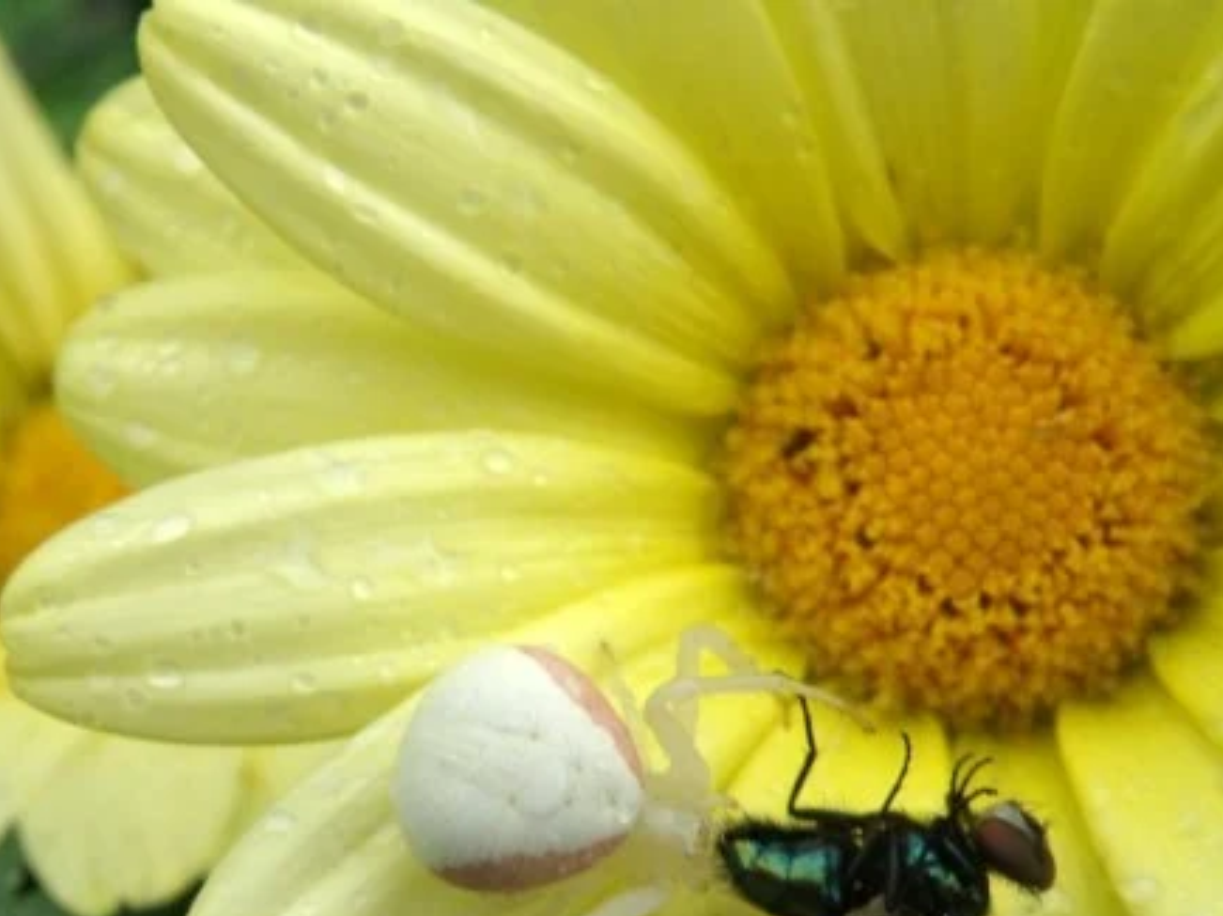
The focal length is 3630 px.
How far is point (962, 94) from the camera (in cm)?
10.4
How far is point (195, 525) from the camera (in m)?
0.097
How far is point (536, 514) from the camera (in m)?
0.101
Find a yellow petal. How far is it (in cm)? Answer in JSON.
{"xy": [328, 582], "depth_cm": 9.7}
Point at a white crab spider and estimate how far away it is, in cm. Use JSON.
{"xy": [565, 807], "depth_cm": 9.4}
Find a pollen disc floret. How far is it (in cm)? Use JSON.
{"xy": [970, 489], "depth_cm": 10.5}
